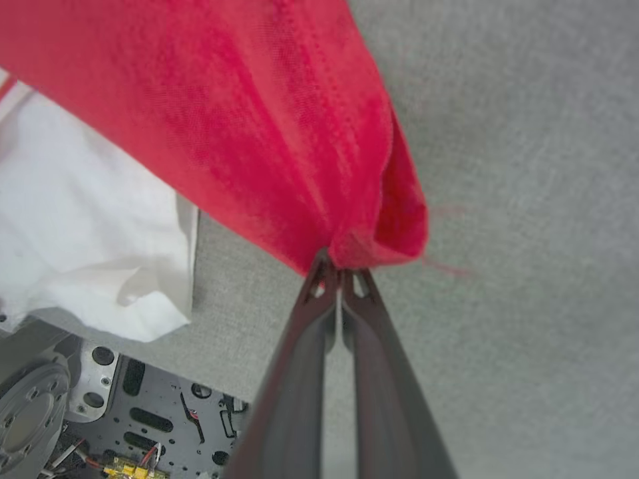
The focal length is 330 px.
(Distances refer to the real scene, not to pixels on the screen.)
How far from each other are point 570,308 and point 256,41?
153 millimetres

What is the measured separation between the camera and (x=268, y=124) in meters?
0.112

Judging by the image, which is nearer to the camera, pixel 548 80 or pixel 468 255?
pixel 548 80

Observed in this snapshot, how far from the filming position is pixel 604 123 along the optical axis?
0.101m

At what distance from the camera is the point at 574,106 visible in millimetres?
101

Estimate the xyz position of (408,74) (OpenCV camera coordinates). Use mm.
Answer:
(29, -54, 103)

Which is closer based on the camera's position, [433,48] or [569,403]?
[433,48]

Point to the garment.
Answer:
(370,226)

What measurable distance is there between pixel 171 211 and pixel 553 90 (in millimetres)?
144

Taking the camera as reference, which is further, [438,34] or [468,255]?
[468,255]

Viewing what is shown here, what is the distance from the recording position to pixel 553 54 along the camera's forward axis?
0.317 feet

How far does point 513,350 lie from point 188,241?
145 millimetres

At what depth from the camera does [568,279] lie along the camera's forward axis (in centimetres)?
12.1

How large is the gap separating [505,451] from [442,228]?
0.122 meters

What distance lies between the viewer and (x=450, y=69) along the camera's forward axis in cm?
10.1

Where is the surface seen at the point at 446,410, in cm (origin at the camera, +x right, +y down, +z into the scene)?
(5.9, 8.0, 14.8)

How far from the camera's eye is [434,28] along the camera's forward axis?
9.8 cm

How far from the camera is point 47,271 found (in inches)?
5.77
